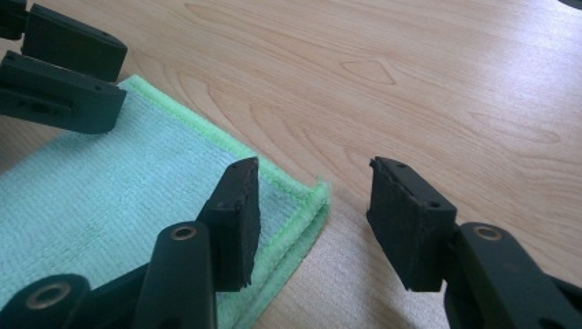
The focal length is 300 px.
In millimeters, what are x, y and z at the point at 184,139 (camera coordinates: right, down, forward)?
(-44, -10, 124)

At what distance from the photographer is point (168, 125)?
0.131m

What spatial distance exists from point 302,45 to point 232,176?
12.0 centimetres

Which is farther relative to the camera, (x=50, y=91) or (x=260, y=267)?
(x=50, y=91)

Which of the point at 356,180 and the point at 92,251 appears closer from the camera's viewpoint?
the point at 92,251

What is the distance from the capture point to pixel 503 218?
4.41 inches

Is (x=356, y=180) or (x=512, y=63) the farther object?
(x=512, y=63)

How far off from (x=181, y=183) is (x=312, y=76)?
9.2 centimetres

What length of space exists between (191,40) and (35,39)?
7.7 centimetres

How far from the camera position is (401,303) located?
99 mm

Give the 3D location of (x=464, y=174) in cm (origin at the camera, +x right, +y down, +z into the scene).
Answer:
(7.2, 0.4, 12.3)

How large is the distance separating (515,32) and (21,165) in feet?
0.837

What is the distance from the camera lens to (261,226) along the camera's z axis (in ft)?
0.321

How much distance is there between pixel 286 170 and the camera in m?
0.130

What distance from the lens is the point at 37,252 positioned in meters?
0.095

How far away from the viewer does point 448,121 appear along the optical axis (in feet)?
0.453

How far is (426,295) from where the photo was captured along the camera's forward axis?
100 millimetres

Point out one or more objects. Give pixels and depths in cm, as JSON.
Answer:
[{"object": "cloth", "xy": [102, 199], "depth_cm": 10.6}]
